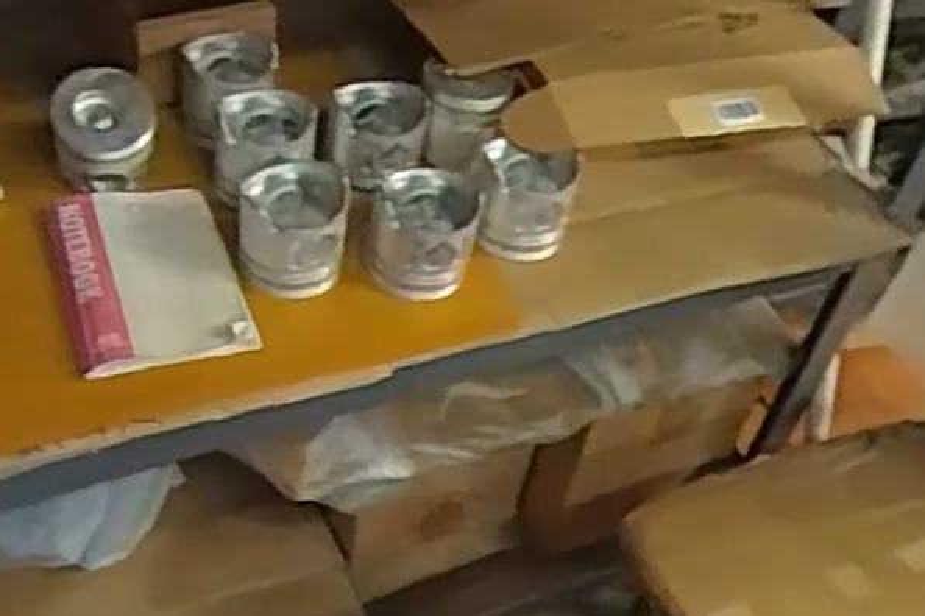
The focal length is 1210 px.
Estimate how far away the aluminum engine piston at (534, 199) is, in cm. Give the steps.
Opposite edges: (509, 140), (510, 260)
Real span ≈ 11.0 cm
Apparent span = √((510 − 509)² + (260 − 140)²) = 120 px
Distance from the camera = focal length × real span / apparent span = 1210 × 11.0 / 120 = 110.9 cm
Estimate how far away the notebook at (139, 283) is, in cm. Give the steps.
Opposite edges: (58, 292), (231, 261)
Real span ≈ 15.1 cm
Apparent span = √((231 − 58)² + (292 − 261)²) = 176 px
Distance from the camera = focal length × real span / apparent span = 1210 × 15.1 / 176 = 103.8 cm
